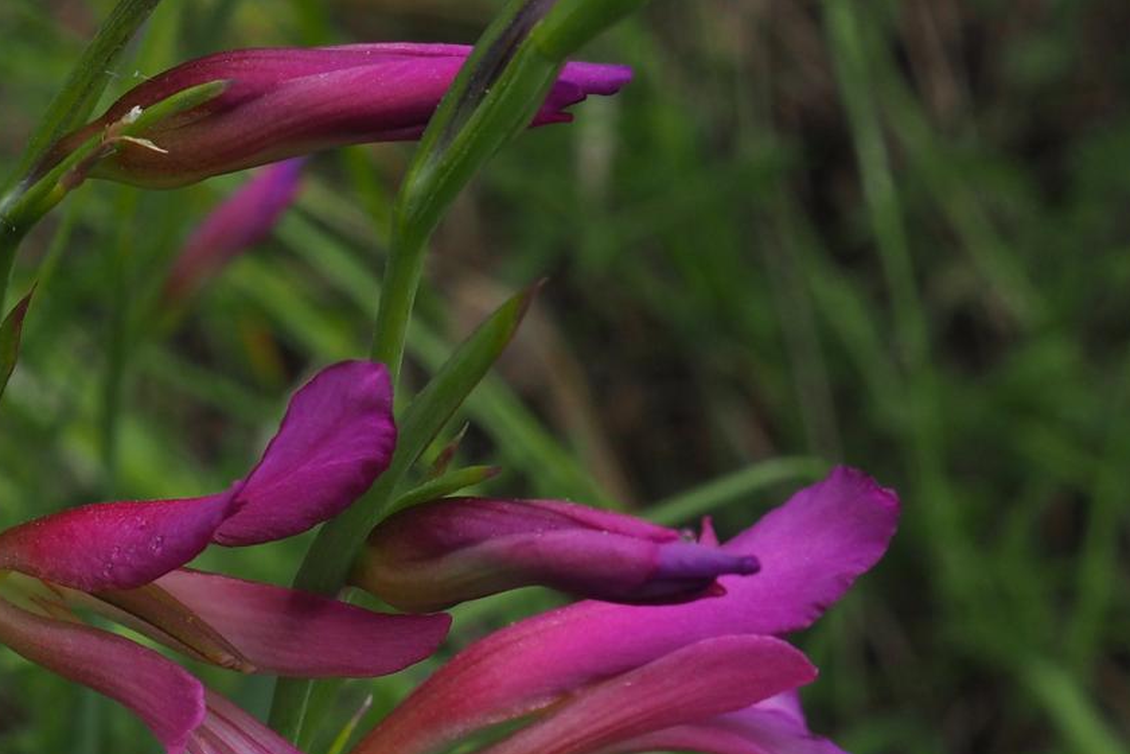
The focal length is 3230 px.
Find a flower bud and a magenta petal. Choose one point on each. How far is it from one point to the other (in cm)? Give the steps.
Flower bud: at (284, 111), depth ~ 21.7 cm
Magenta petal: at (636, 632), depth ~ 23.1 cm
Offset across the image ~ 4.3 cm
Depth offset = 23.1 - 21.7 = 1.4 cm
Total distance = sqrt(offset across the image**2 + depth offset**2) = sqrt(4.3**2 + 1.4**2) = 4.5 cm
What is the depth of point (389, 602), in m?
0.22
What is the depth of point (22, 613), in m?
0.22
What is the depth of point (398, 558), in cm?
21.4
